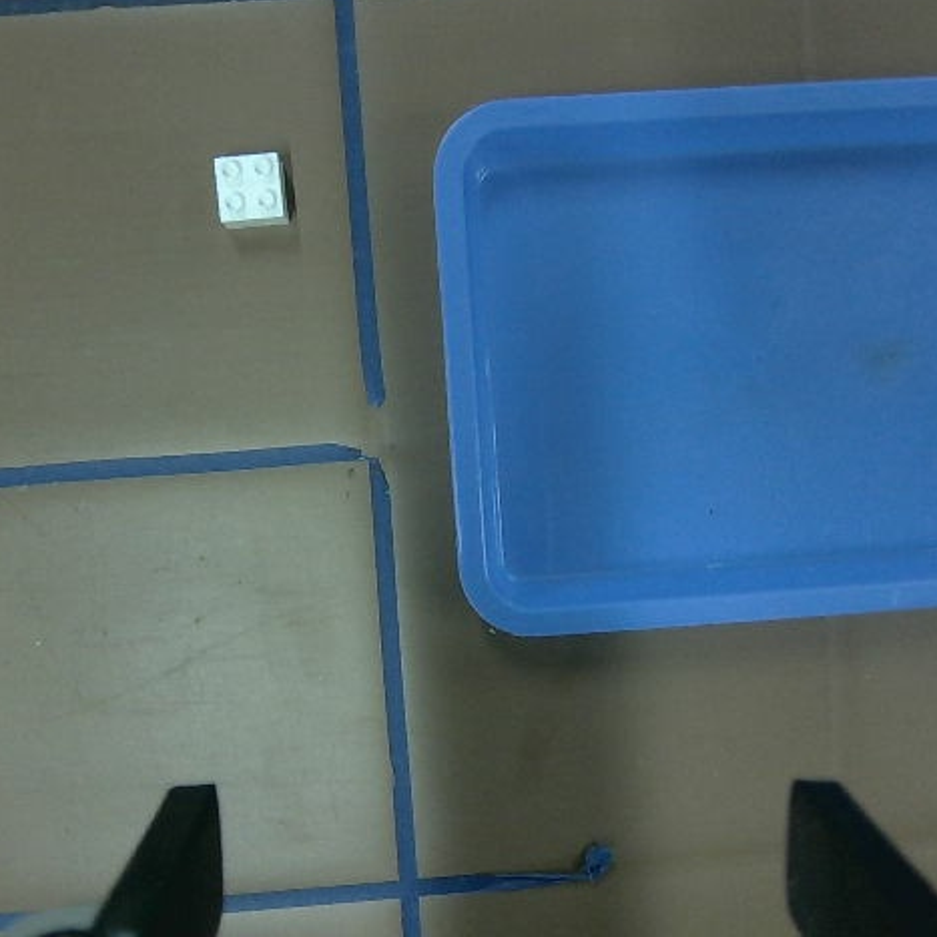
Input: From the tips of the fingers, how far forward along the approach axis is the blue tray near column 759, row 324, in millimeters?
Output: approximately 342 mm
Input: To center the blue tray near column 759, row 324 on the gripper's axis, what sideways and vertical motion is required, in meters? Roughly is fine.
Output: 0.16 m right, then 0.09 m up
